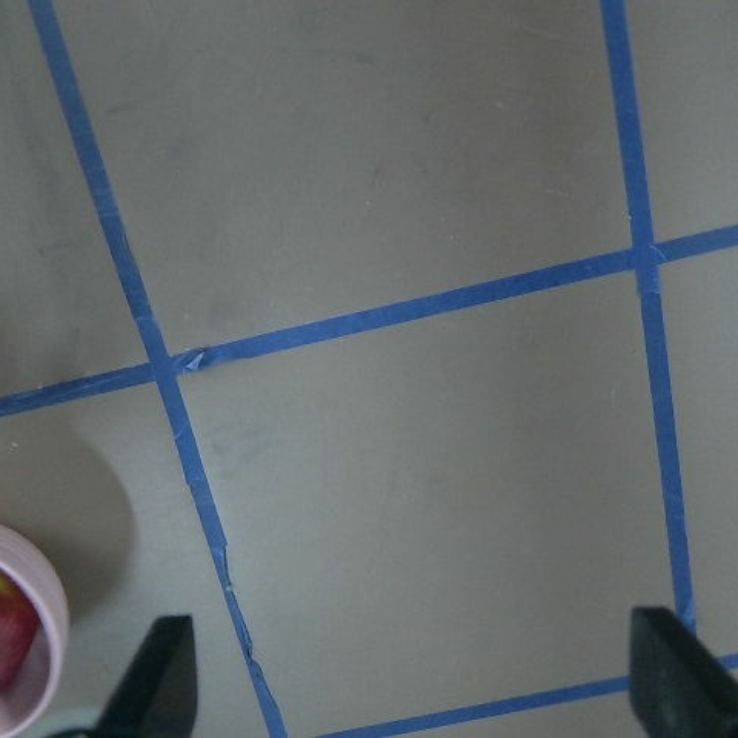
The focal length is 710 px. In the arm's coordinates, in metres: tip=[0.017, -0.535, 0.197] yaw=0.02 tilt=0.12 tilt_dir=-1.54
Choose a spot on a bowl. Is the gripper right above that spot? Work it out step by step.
Bowl: at (5, 715)
Spot straight below the gripper: (381, 401)
Error right in the picture ≈ -0.183 m
Error up in the picture ≈ -0.138 m
Picture right, in the arm's axes = (cos(yaw), sin(yaw)) = (cos(0.02), sin(0.02)) = (1.000, 0.020)
Picture up, in the arm's axes = (-sin(yaw), cos(yaw)) = (-0.020, 1.000)
Move = error right * picture right + error up * picture up = -0.183 * (1.000, 0.020) + (-0.138) * (-0.020, 1.000) = (-0.180, -0.142) m
Target = tip + move = (0.017, -0.535) + (-0.180, -0.142) = (-0.163, -0.677) m
Length of the move = sqrt((-0.180)^2 + (-0.142)^2) = 0.229 m
Lined up (within 0.02 m)? 0.229 >= 0.02, so no
